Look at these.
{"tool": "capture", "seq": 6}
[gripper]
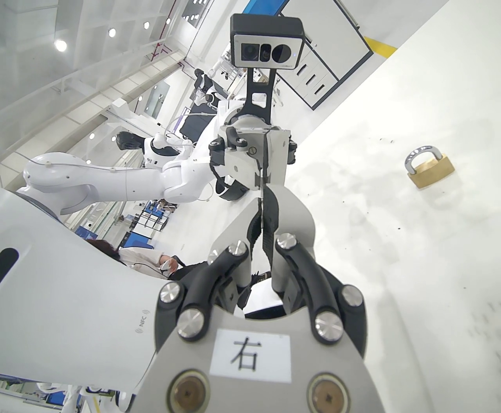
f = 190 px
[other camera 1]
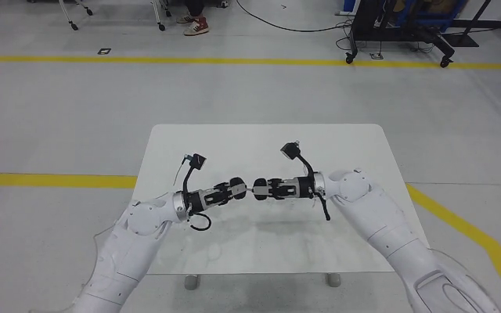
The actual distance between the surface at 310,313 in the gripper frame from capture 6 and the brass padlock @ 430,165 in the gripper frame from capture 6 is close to 25 cm.
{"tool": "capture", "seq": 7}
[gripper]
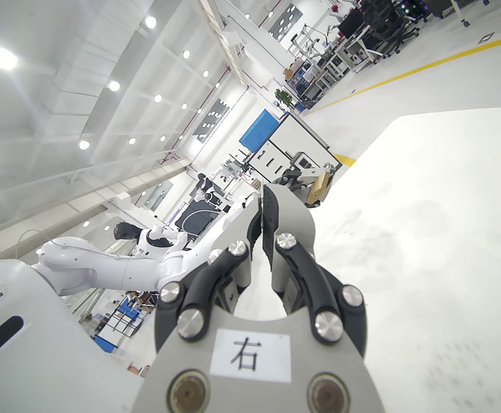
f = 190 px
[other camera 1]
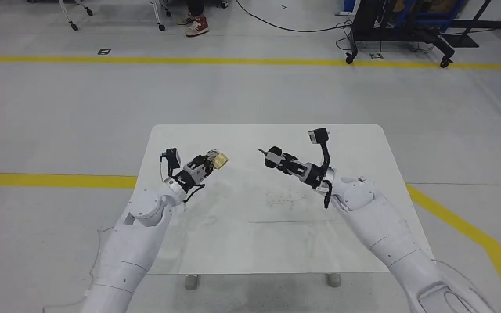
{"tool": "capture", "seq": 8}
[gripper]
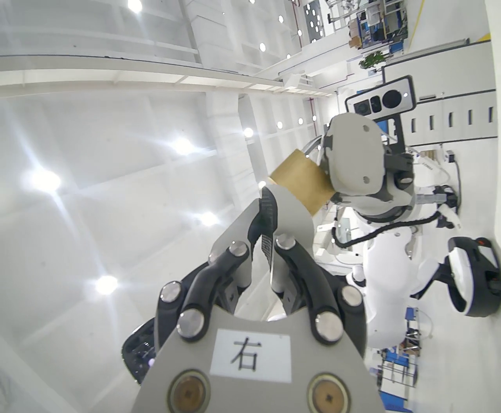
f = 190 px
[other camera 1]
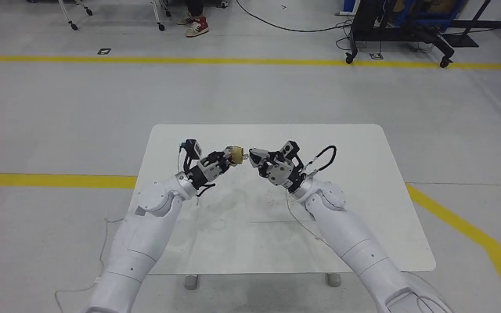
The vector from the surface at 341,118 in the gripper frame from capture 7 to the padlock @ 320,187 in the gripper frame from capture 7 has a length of 373 cm.
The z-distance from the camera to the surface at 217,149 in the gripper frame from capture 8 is 405 cm.
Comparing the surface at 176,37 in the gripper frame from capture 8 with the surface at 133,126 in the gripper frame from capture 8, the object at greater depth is the surface at 176,37 in the gripper frame from capture 8.
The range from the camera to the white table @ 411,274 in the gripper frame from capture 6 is 21 cm.
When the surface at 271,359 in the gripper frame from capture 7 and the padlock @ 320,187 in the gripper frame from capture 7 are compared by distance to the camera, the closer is the surface at 271,359 in the gripper frame from capture 7.
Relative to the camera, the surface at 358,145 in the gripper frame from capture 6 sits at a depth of 37 cm.
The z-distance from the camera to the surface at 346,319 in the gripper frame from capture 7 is 6 cm.
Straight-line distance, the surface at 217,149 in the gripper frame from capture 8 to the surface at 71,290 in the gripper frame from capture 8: 344 cm.
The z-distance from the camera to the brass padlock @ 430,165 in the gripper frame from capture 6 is 21 cm.
